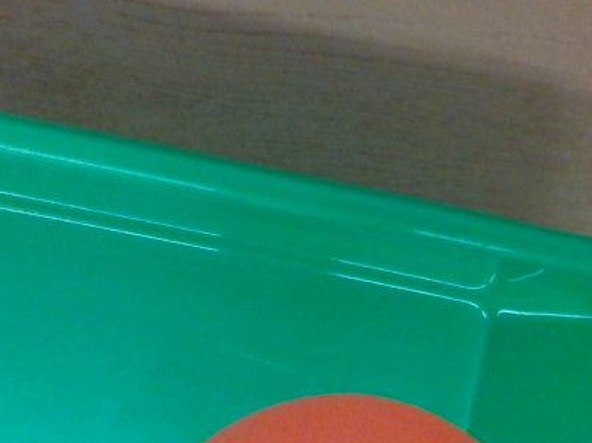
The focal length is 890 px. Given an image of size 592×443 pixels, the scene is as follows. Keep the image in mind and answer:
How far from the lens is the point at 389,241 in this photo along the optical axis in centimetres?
33.7

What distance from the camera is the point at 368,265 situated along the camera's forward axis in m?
0.396

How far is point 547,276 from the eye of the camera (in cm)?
30.0

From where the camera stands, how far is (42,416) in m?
0.398

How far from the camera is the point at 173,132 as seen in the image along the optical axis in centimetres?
40.4

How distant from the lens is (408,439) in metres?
0.133

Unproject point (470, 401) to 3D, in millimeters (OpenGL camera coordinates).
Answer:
(79, -82, -396)

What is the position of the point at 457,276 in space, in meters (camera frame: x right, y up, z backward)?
(0.071, -0.024, -0.387)

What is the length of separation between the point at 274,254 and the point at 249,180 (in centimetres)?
12.6

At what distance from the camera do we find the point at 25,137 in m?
0.275

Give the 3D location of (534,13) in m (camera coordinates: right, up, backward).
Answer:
(0.107, 0.093, -0.399)

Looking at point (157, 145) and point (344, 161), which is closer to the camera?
point (157, 145)

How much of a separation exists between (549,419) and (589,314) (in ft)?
0.154

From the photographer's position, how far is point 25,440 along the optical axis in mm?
398

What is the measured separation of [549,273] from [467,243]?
0.036 metres

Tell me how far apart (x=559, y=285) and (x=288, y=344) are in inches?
5.43

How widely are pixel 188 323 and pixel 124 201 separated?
70mm

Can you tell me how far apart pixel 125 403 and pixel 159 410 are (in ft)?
0.049

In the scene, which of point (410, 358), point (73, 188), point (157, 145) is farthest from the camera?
point (410, 358)

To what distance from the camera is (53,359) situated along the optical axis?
1.307 ft

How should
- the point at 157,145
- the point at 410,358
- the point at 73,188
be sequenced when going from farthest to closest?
the point at 410,358 > the point at 73,188 > the point at 157,145

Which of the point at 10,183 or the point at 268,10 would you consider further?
the point at 268,10

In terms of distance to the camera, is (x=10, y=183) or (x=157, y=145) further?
(x=10, y=183)
